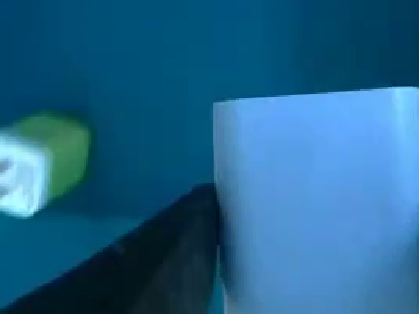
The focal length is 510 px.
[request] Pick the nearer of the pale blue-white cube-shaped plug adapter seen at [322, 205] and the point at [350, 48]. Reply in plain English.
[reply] It looks like the pale blue-white cube-shaped plug adapter seen at [322, 205] is nearer.
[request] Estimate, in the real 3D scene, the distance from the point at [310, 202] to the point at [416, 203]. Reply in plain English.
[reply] 2.0 centimetres
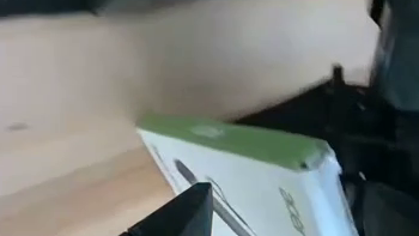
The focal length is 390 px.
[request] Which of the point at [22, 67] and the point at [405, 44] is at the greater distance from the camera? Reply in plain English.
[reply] The point at [22, 67] is farther.
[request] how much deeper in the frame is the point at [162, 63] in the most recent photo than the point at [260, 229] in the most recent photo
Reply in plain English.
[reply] Roughly 5.8 centimetres farther from the camera.
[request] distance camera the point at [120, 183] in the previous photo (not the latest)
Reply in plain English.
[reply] Somewhere near 26.4 centimetres.
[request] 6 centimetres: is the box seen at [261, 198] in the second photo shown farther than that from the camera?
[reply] Yes
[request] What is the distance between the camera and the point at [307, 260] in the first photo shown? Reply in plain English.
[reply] It's about 9.7 centimetres away.
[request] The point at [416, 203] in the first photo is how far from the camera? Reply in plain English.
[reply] Its depth is about 9.3 centimetres.
